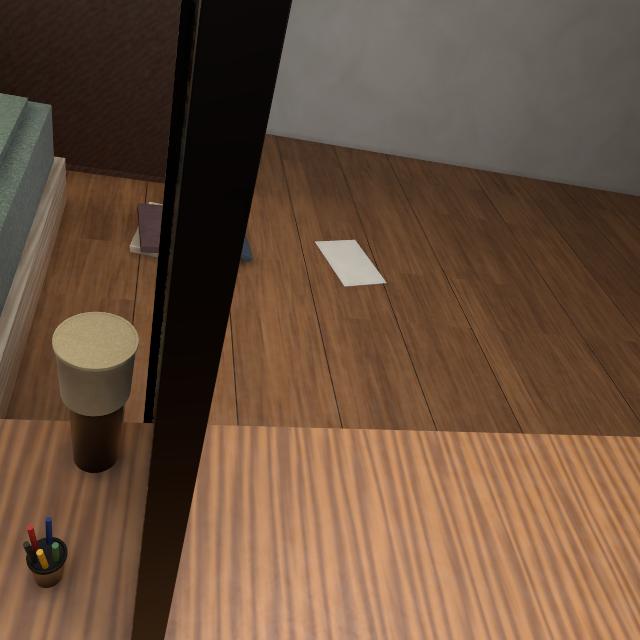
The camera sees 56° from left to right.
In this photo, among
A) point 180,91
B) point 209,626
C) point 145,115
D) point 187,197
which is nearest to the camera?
point 187,197

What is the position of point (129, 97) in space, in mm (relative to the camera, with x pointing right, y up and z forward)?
(-1112, 1299, 3479)

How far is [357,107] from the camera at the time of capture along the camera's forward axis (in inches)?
188.95

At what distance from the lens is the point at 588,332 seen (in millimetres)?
3834

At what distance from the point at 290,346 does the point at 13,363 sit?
4.143ft

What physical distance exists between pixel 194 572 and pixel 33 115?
2.526 meters

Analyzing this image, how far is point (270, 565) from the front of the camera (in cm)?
136.3

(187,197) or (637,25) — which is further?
(637,25)

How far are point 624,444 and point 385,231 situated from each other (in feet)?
8.110

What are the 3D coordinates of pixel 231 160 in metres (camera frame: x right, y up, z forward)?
(-0.071, 0.127, 0.476)

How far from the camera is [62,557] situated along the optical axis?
117.8cm

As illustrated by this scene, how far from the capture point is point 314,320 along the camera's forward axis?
3248mm

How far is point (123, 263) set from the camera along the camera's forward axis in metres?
3.206

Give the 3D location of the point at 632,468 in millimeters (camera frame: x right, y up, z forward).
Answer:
(992, -471, 1891)

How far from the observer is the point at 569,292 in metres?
4.151

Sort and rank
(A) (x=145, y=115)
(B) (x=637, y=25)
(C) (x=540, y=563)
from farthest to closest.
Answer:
(B) (x=637, y=25) > (A) (x=145, y=115) > (C) (x=540, y=563)

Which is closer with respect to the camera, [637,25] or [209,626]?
[209,626]

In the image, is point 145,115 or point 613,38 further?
point 613,38

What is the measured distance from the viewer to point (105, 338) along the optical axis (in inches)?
47.83

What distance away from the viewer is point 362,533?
148.2cm

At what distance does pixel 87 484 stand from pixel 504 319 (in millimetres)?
2890

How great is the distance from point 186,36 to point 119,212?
2.394 m

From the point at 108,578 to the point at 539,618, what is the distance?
1003 millimetres
